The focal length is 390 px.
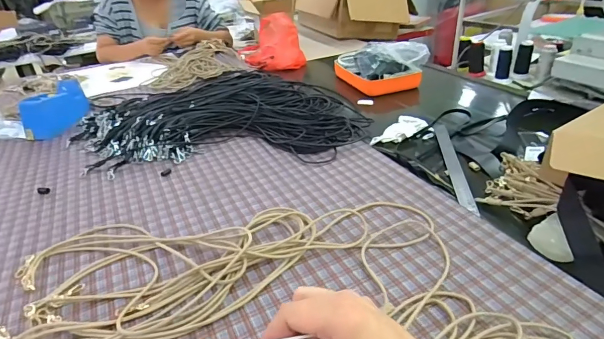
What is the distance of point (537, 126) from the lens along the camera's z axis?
0.953 metres

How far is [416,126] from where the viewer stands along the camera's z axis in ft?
2.943

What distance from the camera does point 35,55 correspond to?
7.007 feet

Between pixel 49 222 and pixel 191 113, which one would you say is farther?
pixel 191 113

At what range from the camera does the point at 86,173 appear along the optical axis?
80.6 centimetres

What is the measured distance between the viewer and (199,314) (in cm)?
46.9

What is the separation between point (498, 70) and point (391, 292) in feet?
3.577

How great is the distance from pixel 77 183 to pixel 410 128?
2.358 feet

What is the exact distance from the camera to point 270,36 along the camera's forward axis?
145.0 centimetres

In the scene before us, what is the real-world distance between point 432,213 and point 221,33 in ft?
4.735

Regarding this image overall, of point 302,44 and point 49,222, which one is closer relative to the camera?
point 49,222

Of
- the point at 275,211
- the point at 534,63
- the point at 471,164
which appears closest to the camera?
the point at 275,211

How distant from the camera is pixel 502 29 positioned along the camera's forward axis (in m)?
1.426

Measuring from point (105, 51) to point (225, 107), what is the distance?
1.062 meters

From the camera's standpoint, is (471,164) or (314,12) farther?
(314,12)

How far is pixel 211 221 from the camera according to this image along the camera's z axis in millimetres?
631

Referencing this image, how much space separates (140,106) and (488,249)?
2.787ft

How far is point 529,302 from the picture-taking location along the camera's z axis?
43.6 centimetres

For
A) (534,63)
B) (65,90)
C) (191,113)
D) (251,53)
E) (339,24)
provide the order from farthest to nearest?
(339,24), (251,53), (534,63), (65,90), (191,113)

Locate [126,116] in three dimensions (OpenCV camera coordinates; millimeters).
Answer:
(-426, -129, 939)

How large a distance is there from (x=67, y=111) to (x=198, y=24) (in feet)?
2.895

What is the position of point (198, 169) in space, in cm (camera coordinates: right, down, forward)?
(-20.9, -0.1, 78.4)

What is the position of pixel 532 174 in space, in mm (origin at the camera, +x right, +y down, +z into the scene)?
(402, 9, 675)
